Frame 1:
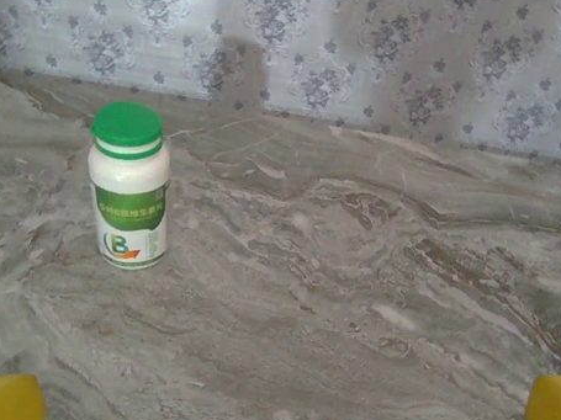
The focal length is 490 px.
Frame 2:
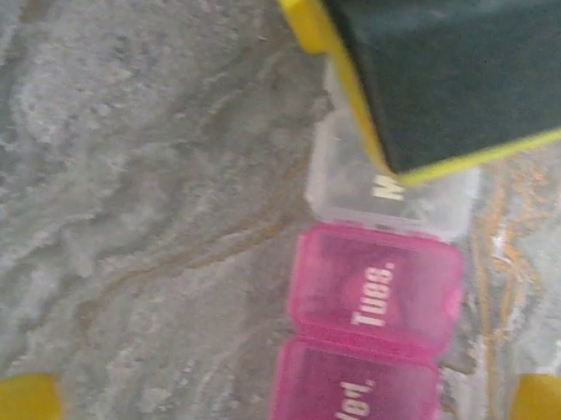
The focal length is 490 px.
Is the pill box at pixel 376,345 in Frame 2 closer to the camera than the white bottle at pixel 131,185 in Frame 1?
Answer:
yes
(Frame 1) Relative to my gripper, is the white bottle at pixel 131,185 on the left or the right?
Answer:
left
